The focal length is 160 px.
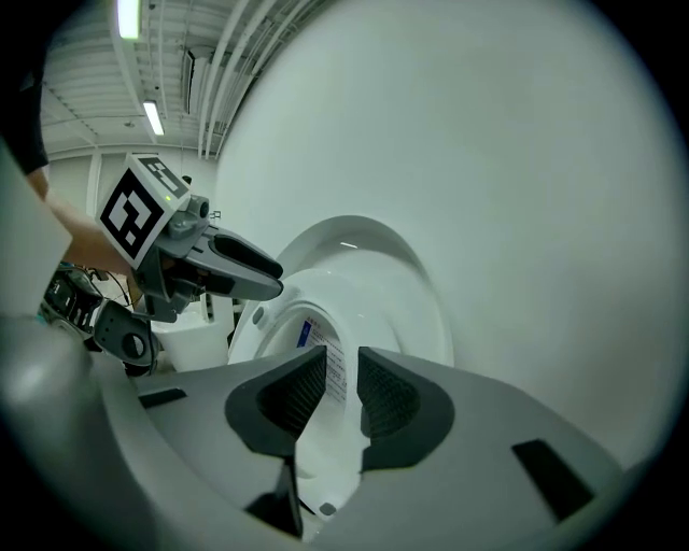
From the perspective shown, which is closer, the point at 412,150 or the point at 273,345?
the point at 412,150

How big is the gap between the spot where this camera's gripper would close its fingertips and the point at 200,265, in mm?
123

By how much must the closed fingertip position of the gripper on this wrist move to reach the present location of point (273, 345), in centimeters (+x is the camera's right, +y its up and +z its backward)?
(-11.3, -8.1, -15.4)

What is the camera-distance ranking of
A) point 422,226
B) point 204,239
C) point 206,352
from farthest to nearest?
point 206,352 → point 422,226 → point 204,239

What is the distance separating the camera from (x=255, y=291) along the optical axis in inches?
5.77

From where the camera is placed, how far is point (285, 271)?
0.290 metres

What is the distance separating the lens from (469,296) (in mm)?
151

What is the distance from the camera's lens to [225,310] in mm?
853

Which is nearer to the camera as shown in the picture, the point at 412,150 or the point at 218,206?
the point at 412,150

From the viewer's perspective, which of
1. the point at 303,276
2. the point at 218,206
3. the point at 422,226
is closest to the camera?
the point at 422,226

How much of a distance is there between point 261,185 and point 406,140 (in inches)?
25.35

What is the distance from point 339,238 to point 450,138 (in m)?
0.215

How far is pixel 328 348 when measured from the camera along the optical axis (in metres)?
0.244

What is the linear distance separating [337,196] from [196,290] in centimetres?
27.5

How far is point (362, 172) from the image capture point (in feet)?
0.868

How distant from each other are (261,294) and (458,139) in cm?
30.4

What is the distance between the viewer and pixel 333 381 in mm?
230

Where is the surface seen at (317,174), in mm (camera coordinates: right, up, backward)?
(-60, 228, -357)

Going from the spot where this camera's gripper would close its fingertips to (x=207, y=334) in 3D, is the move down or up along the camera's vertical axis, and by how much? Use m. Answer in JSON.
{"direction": "down", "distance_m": 0.343}

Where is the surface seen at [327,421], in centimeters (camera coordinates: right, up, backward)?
(-2.5, -26.5, -22.4)

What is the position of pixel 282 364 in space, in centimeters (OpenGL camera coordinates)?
(-3.1, -4.9, -7.5)

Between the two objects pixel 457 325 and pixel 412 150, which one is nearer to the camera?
pixel 457 325

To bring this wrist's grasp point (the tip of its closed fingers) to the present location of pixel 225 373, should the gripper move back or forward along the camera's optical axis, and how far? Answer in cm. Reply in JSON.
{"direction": "back", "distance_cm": 5.1}

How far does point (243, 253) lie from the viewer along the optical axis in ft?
0.618

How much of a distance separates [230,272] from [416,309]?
7.47 inches

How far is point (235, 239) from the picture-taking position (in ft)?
0.602

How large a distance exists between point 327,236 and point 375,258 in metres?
0.085
